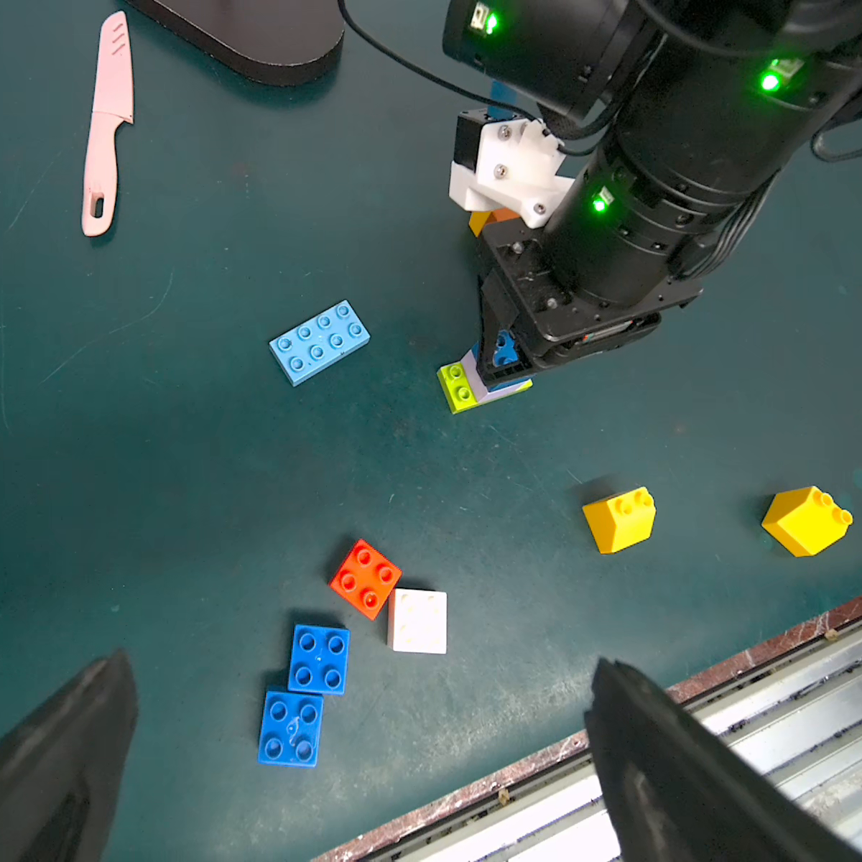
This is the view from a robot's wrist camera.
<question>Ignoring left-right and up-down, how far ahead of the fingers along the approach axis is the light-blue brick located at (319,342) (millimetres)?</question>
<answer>Approx. 252 millimetres</answer>
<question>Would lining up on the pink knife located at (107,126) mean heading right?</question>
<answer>No</answer>
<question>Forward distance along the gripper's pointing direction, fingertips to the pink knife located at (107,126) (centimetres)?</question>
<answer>Approx. 34.4 centimetres</answer>
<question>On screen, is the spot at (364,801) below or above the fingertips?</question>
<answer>Below</answer>
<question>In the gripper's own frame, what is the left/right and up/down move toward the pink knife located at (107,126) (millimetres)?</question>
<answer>187 millimetres to the left; 108 millimetres up</answer>
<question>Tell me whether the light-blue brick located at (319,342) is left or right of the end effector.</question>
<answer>Left</answer>
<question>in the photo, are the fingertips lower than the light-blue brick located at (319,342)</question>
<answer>Yes</answer>
